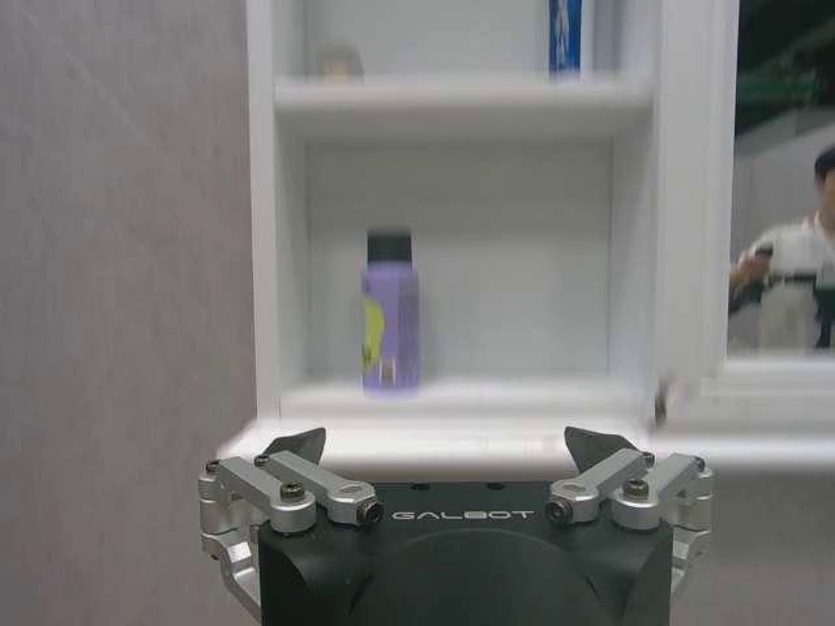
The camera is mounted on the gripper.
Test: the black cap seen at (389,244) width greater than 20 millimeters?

Yes

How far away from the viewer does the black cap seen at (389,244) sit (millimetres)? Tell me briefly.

Around 388 millimeters.

